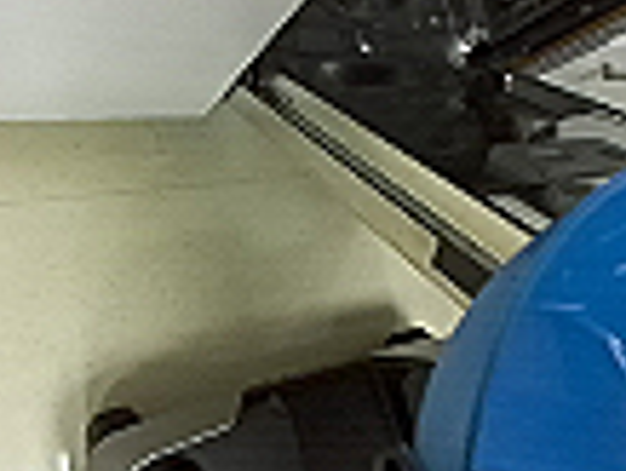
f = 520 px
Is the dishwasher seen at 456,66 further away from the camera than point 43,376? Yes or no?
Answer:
yes
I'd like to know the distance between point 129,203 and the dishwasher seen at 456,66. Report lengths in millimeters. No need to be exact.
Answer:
680 millimeters
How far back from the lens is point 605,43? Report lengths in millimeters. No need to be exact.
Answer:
876 millimeters
